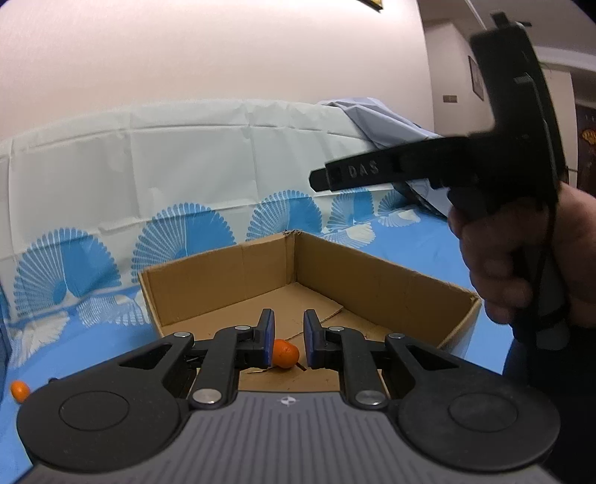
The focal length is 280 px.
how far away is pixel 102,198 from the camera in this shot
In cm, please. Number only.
49
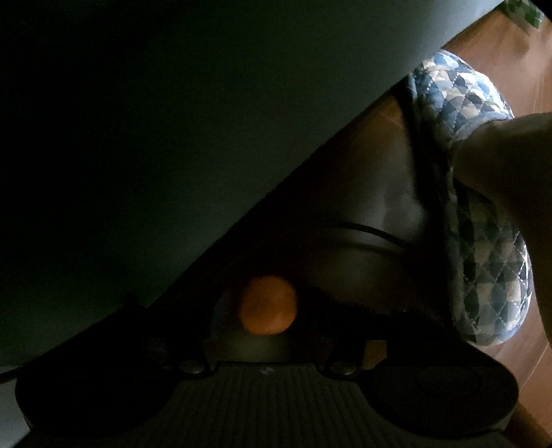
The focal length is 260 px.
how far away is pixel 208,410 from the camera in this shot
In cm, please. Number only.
4
